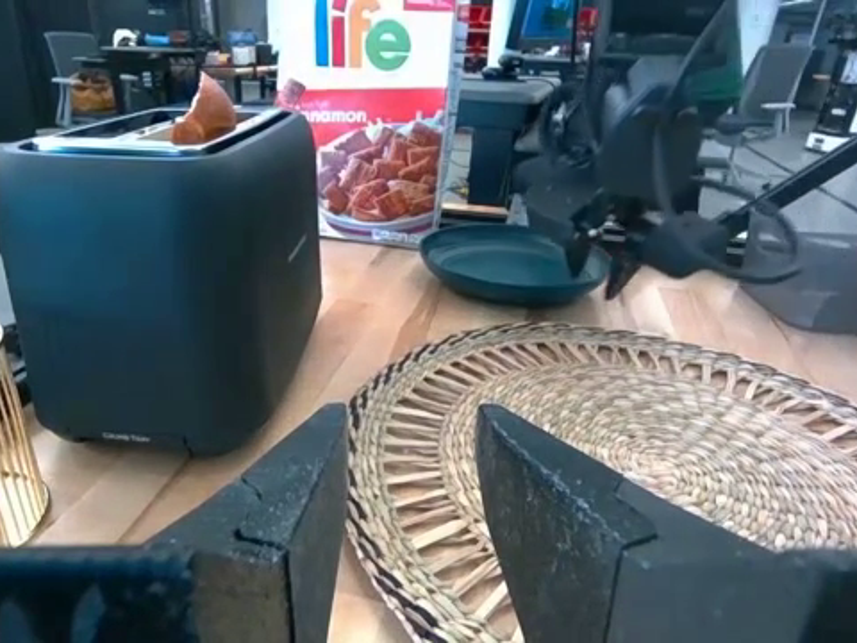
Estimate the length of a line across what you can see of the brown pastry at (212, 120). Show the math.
Physical size ≈ 2.6 cm
Opposite edges: (190, 108), (229, 129)
Size in pixels = √((229 - 190)² + (129 - 108)²) = 44 px
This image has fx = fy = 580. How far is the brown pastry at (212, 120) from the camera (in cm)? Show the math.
Depth = focal length × physical size / size in pixels = 580 × 2.6 / 44 = 34.3 cm
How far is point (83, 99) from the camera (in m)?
4.67
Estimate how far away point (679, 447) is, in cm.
36.2
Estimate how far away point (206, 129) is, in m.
0.32
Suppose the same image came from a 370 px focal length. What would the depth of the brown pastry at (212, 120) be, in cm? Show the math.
Depth = focal length × physical size / size in pixels = 370 × 2.6 / 44 = 21.9 cm
